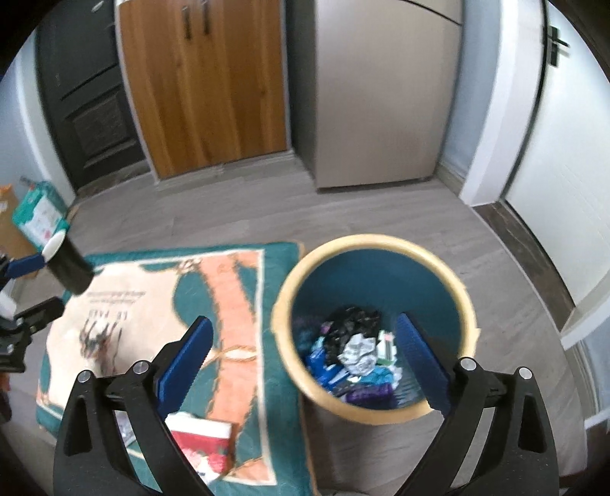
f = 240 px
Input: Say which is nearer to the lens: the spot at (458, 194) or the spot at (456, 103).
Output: the spot at (456, 103)
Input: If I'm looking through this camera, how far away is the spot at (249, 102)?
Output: about 73.6 centimeters
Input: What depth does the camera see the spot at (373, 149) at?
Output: about 75.6 centimeters
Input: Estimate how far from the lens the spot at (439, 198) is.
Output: about 85.8 centimeters
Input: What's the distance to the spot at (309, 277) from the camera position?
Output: about 31.7 centimeters
